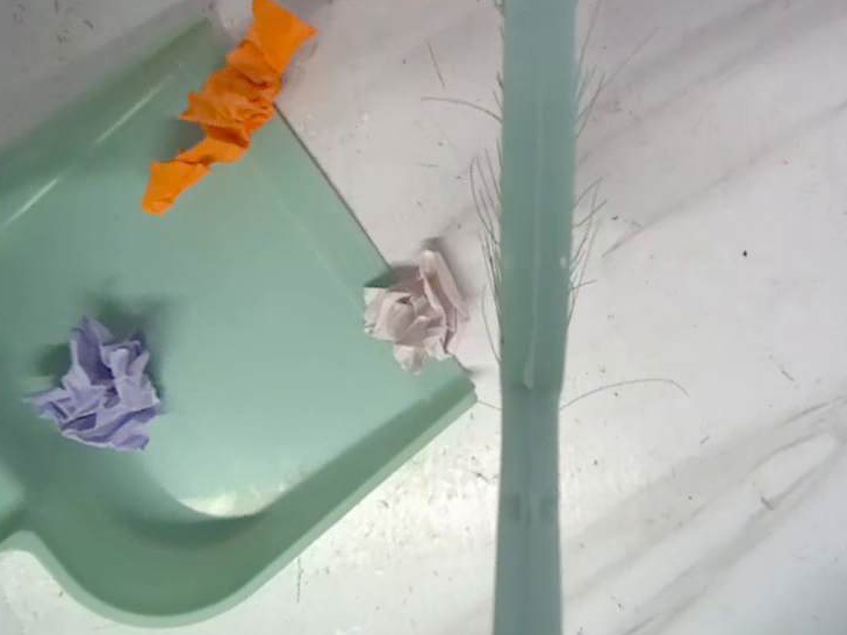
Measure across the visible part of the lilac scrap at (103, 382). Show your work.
Physical size: about 3.3 cm
Edges: (80, 441), (120, 340)
Size in the image = sqrt((120 - 80)^2 + (441 - 340)^2) = 109 px
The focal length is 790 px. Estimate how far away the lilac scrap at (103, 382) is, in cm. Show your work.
Depth = focal length * physical size / size in the image = 790 * 3.3 / 109 = 23.9 cm
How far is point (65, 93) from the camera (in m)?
0.245
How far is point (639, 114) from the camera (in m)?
0.266
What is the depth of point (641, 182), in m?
0.269
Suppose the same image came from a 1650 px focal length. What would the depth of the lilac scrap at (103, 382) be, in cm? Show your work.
Depth = focal length * physical size / size in the image = 1650 * 3.3 / 109 = 50.0 cm
